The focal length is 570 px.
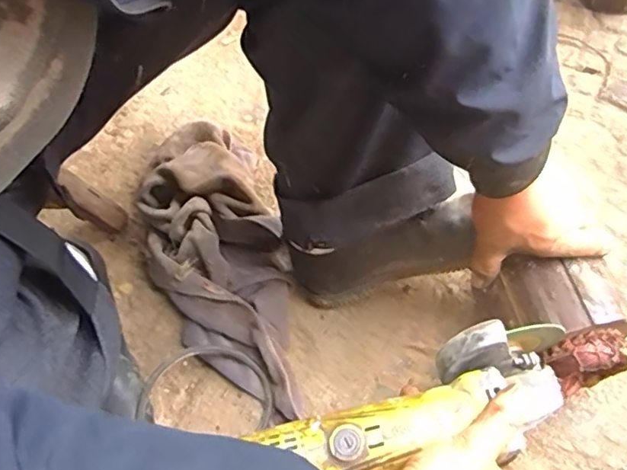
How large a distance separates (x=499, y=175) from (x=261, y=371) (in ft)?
1.074

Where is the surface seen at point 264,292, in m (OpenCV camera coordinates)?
(-0.053, 0.063, 0.630)

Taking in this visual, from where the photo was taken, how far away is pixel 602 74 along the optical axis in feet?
2.431

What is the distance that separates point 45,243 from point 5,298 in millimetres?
54

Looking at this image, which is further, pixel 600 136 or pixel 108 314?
pixel 600 136

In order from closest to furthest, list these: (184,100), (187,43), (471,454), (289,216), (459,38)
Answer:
(459,38), (471,454), (187,43), (289,216), (184,100)

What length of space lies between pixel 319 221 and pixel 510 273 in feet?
0.589

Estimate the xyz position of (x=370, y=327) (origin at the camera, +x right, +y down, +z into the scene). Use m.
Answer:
(0.063, 0.101, 0.614)

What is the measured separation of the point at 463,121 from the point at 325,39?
0.355ft

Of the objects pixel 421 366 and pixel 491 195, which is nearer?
pixel 491 195

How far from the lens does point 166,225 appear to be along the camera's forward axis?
66.0 centimetres

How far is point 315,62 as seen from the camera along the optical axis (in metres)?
0.401

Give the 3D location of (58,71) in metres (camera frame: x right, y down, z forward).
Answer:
(-0.133, -0.085, 0.310)

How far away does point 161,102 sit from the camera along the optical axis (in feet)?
2.618

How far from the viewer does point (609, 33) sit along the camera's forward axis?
77.8 cm

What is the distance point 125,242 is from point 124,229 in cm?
1.6

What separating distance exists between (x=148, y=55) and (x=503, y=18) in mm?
281

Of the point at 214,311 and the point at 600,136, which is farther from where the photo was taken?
the point at 600,136

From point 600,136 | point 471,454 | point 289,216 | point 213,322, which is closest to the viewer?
point 471,454

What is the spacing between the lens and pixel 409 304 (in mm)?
620

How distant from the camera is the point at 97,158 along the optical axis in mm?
761

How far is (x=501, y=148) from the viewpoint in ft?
1.178

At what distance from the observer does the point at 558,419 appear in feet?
1.771
